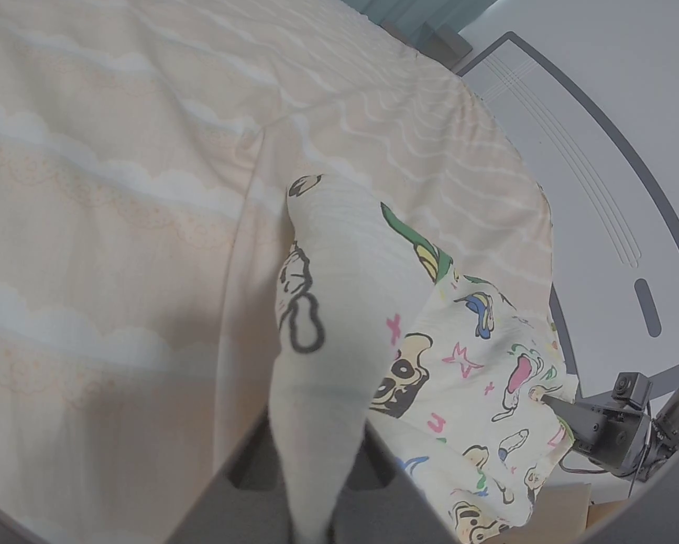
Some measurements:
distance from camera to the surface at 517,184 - 0.508 m
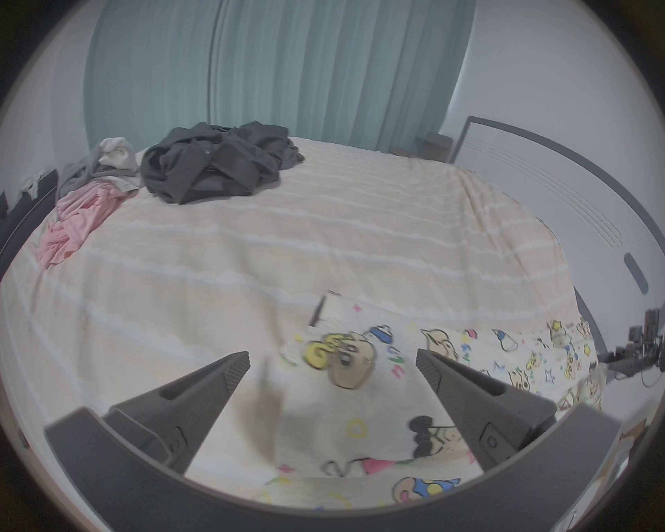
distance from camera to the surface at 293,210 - 0.285 m
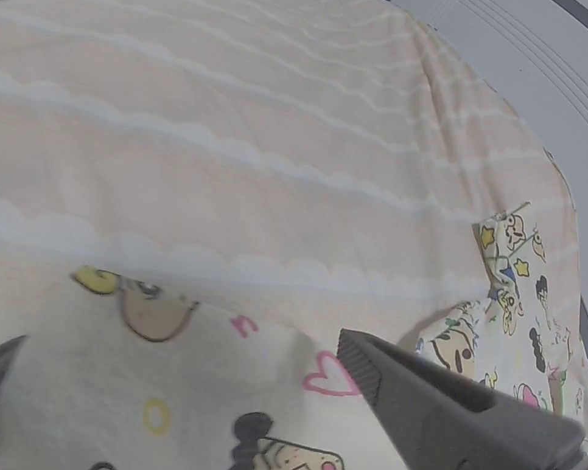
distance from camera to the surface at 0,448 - 0.055 m
